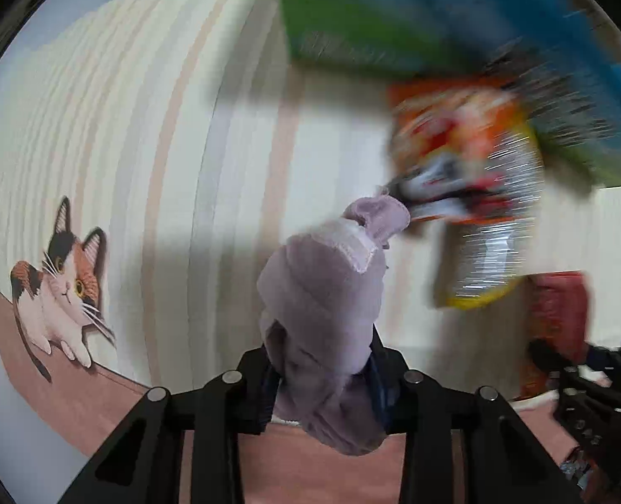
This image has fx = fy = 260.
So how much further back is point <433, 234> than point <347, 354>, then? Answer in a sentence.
The front-to-back separation from point <347, 354> back to point <433, 234> is 11.4 centimetres.
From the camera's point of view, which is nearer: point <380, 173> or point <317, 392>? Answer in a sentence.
Weighing point <380, 173> against point <317, 392> for camera distance, the nearer is point <317, 392>.
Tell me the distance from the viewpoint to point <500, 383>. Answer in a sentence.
The distance from the camera to point <500, 383> is 21.2 centimetres.
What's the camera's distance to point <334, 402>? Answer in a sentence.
Measured from the camera, point <334, 402> is 7.9 centimetres away.
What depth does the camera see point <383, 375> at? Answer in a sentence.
The distance from the camera to point <383, 375> is 7.7 centimetres.
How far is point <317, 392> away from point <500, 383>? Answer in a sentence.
Point <500, 383> lies at a distance from point <317, 392> of about 28.1 centimetres.
